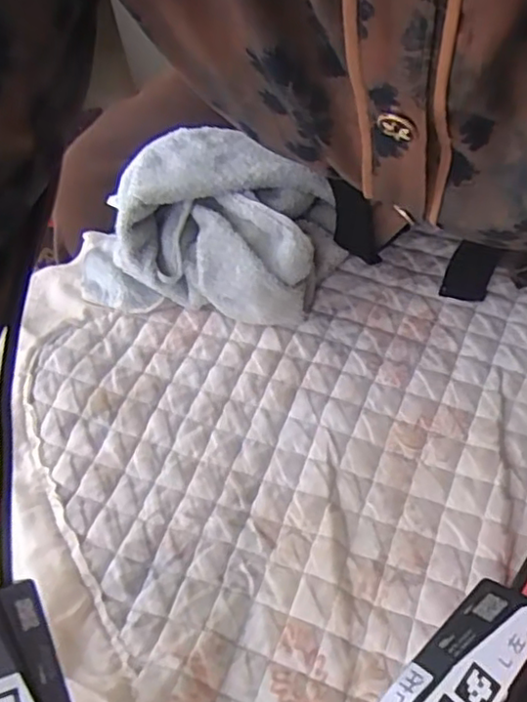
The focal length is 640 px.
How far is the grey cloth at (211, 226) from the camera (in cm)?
44.4
